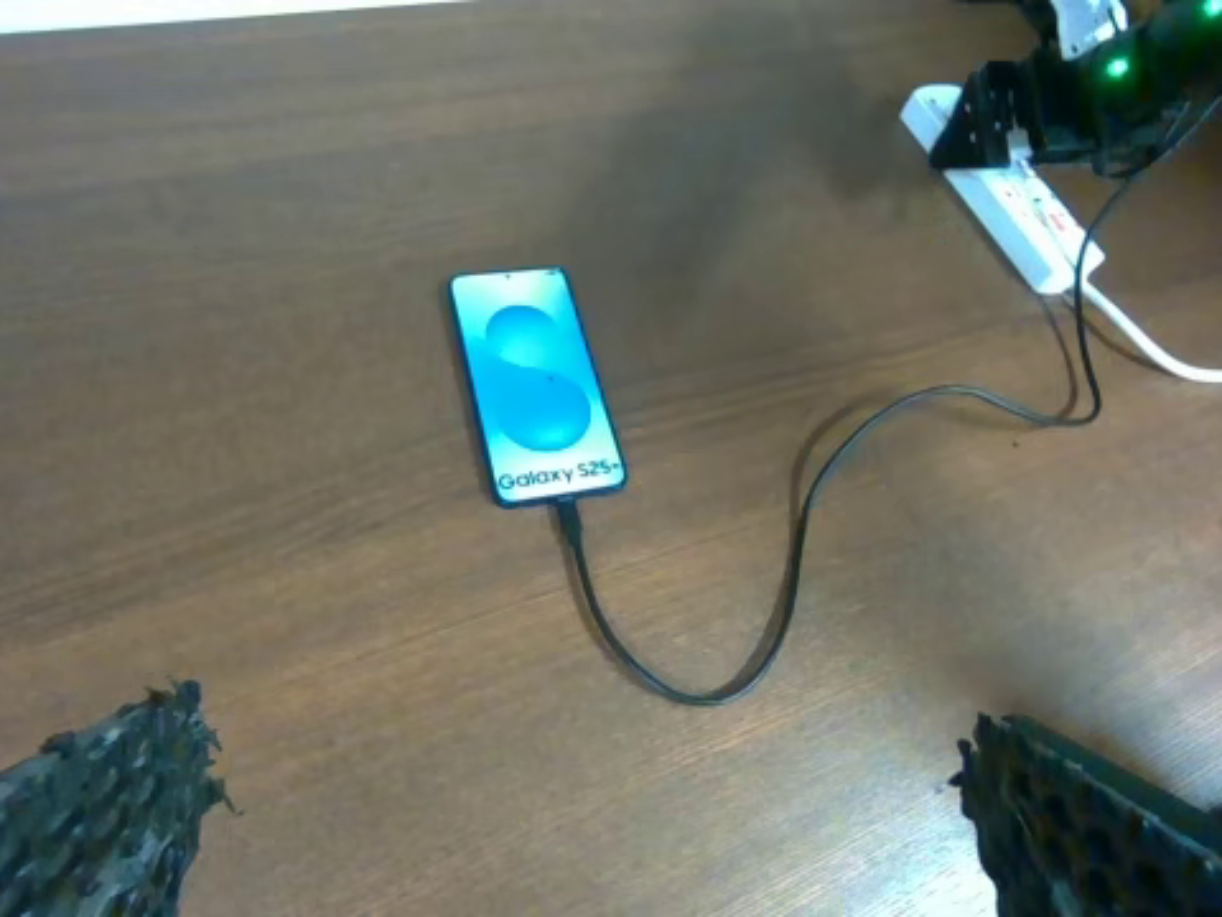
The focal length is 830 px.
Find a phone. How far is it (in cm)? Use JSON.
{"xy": [553, 454], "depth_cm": 46.3}
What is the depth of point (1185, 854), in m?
0.07
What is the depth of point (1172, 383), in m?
0.61
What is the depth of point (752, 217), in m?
0.61
